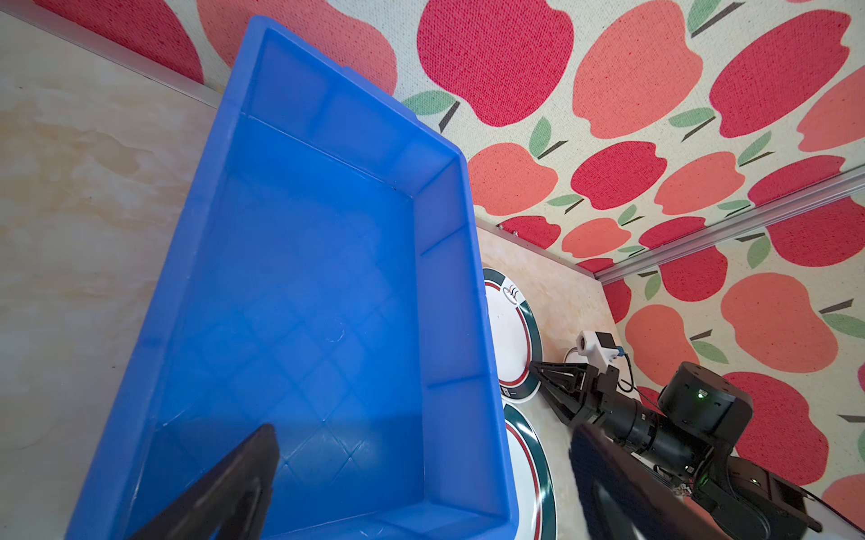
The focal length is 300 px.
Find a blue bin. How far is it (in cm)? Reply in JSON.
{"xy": [316, 325], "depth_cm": 26.8}
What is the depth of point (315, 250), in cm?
29.9
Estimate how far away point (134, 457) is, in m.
0.12
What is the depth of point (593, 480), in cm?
8.3
